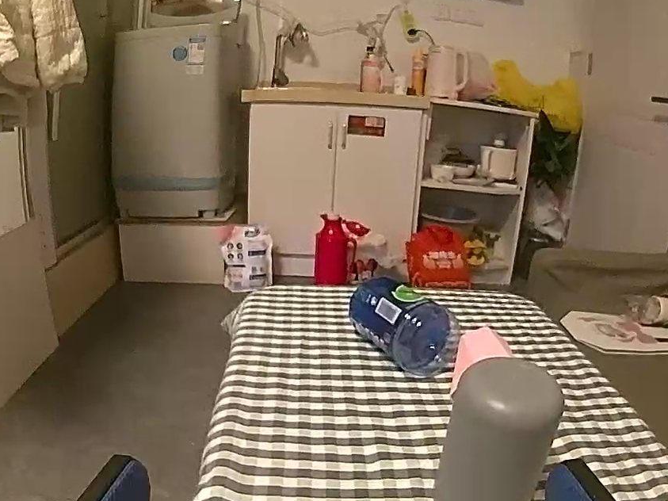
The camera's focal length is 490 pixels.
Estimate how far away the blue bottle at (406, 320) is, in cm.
48.3
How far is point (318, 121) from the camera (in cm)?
184.7
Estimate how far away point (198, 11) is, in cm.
187.8
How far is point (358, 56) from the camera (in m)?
2.076
